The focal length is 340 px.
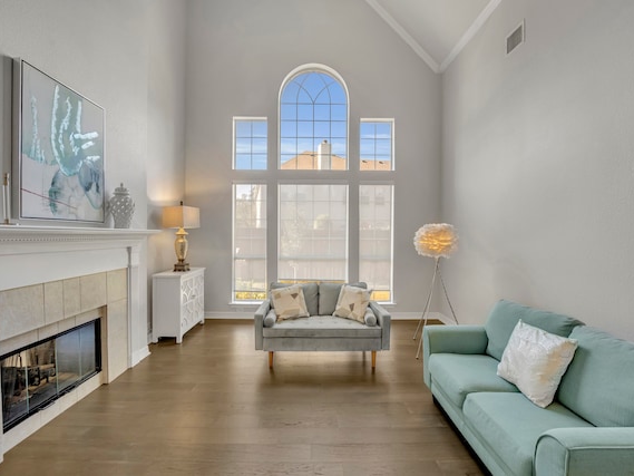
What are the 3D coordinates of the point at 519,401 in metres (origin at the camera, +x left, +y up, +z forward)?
(-1.19, -0.96, 2.01)

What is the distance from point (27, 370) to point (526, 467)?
320cm

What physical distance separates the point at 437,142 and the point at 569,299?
138 inches

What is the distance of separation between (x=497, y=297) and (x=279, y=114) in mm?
4146

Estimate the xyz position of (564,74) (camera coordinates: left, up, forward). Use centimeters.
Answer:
(-200, 133, 276)

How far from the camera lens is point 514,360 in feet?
7.34

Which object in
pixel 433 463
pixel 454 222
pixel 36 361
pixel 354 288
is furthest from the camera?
pixel 454 222

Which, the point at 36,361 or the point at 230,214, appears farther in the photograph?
the point at 230,214

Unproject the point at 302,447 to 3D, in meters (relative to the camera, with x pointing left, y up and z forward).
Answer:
(0.10, -1.42, 2.30)

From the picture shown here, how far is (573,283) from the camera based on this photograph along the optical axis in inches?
105

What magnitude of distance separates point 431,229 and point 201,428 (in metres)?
3.06

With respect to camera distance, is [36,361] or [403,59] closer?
[36,361]

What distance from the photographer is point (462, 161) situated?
4.76 m

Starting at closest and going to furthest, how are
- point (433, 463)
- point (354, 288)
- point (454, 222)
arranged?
point (433, 463)
point (354, 288)
point (454, 222)

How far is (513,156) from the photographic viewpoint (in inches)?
138

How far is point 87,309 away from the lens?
2.98 meters

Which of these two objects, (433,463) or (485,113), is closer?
(433,463)

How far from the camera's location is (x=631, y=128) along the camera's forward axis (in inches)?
85.9

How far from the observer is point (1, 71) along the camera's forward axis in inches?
89.4

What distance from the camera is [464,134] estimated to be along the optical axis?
4.71m

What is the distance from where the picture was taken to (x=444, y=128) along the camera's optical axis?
544 centimetres

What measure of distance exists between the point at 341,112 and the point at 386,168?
1.19 metres

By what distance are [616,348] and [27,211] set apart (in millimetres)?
3850
